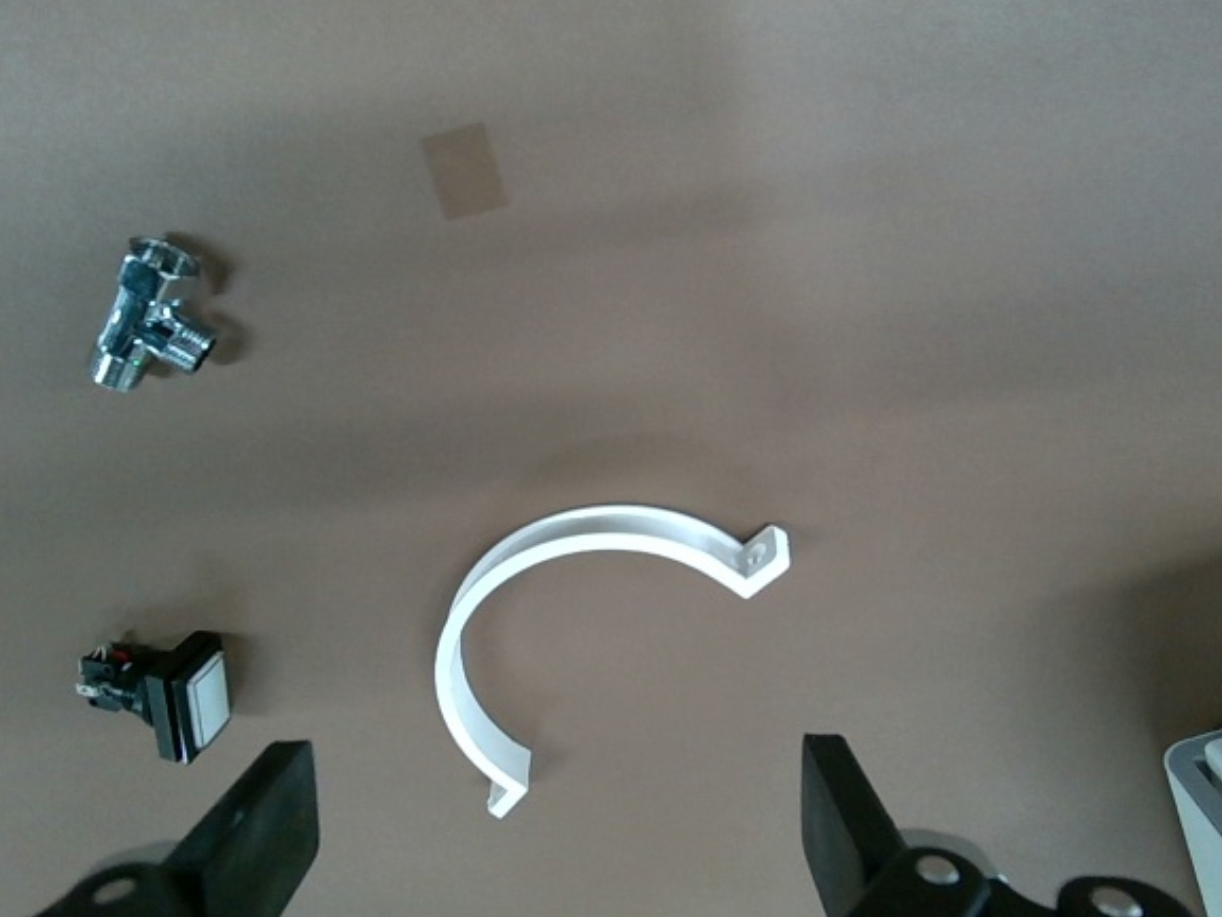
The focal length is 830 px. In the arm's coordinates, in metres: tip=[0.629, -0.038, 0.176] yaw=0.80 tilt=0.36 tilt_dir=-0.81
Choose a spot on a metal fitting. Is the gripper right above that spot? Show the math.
Metal fitting: at (145, 317)
Where the gripper would land: (593, 396)
Error right in the image: about -0.163 m
Error up in the image: about 0.041 m
Image right, in the arm's axes = (cos(yaw), sin(yaw)) = (cos(0.80), sin(0.80)) = (0.697, 0.717)
Image up, in the arm's axes = (-sin(yaw), cos(yaw)) = (-0.717, 0.697)
Move = error right * image right + error up * image up = -0.163 * (0.697, 0.717) + 0.041 * (-0.717, 0.697) = (-0.143, -0.088) m
New position = tip + move = (0.629, -0.038) + (-0.143, -0.088) = (0.486, -0.126) m
Distance to move = sqrt((-0.143)^2 + (-0.088)^2) = 0.168 m
Lined up (within 0.02 m)? 0.168 >= 0.02, so no
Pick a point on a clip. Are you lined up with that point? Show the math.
Clip: at (452, 656)
Where the gripper would land: (593, 396)
Error right in the image: about -0.067 m
Error up in the image: about -0.121 m
Image right, in the arm's axes = (cos(yaw), sin(yaw)) = (cos(0.80), sin(0.80)) = (0.697, 0.717)
Image up, in the arm's axes = (-sin(yaw), cos(yaw)) = (-0.717, 0.697)
Move = error right * image right + error up * image up = -0.067 * (0.697, 0.717) + (-0.121) * (-0.717, 0.697) = (0.040, -0.132) m
New position = tip + move = (0.629, -0.038) + (0.040, -0.132) = (0.669, -0.170) m
Distance to move = sqrt(0.040^2 + (-0.132)^2) = 0.138 m
Lined up (within 0.02 m)? 0.138 >= 0.02, so no
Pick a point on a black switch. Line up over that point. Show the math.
Black switch: at (170, 693)
Where the gripper would land: (593, 396)
Error right in the image: about -0.188 m
Error up in the image: about -0.123 m
Image right, in the arm's axes = (cos(yaw), sin(yaw)) = (cos(0.80), sin(0.80)) = (0.697, 0.717)
Image up, in the arm's axes = (-sin(yaw), cos(yaw)) = (-0.717, 0.697)
Move = error right * image right + error up * image up = -0.188 * (0.697, 0.717) + (-0.123) * (-0.717, 0.697) = (-0.043, -0.221) m
New position = tip + move = (0.629, -0.038) + (-0.043, -0.221) = (0.586, -0.259) m
Distance to move = sqrt((-0.043)^2 + (-0.221)^2) = 0.225 m
Lined up to begin with (within 0.02 m)? 0.225 >= 0.02, so no
